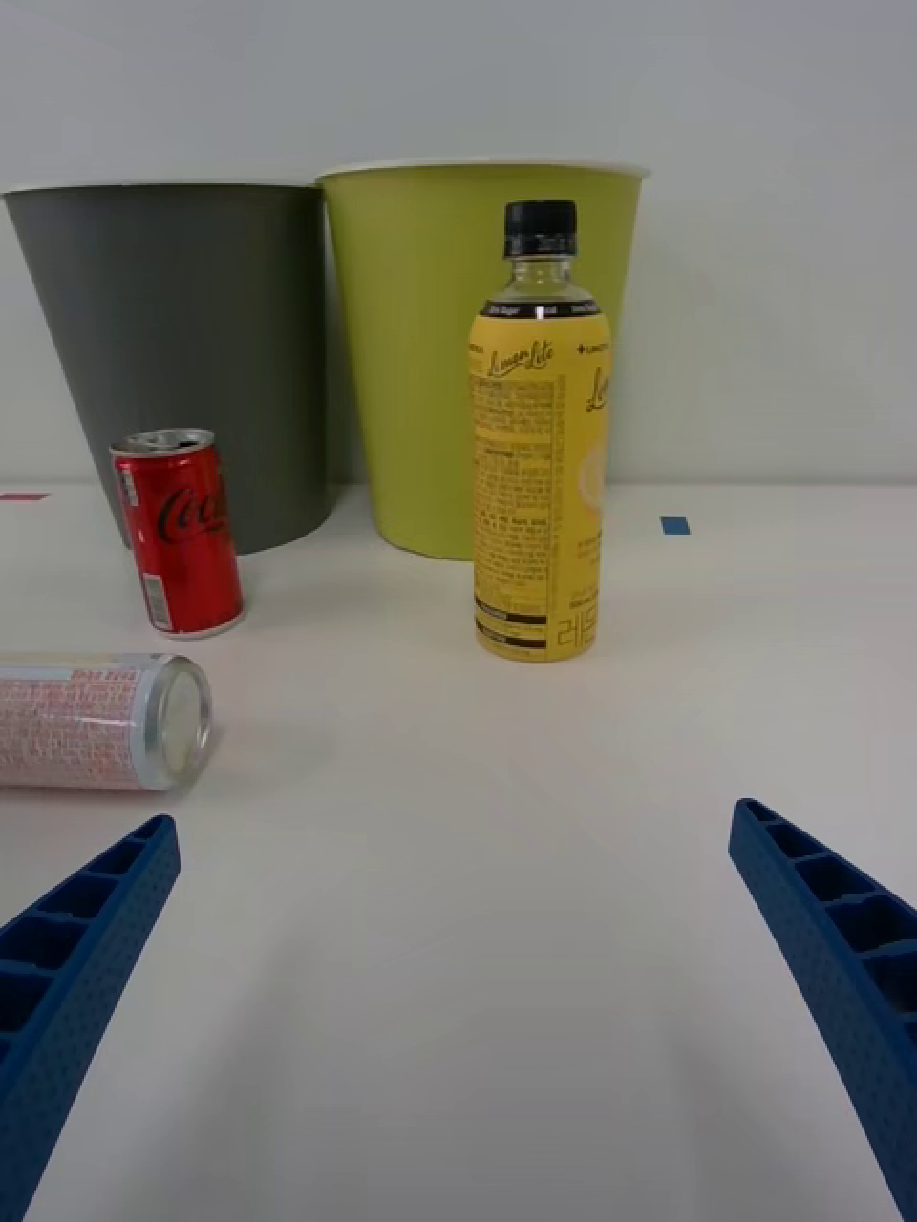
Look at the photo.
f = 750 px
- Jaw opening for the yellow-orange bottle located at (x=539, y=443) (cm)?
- 6.0 cm
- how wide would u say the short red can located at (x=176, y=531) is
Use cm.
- 5.0 cm
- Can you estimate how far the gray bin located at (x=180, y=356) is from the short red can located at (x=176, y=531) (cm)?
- 13.3 cm
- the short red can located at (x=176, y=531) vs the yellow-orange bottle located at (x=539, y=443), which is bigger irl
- The yellow-orange bottle
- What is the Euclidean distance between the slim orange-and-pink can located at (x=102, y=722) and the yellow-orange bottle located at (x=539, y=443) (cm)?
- 20.7 cm
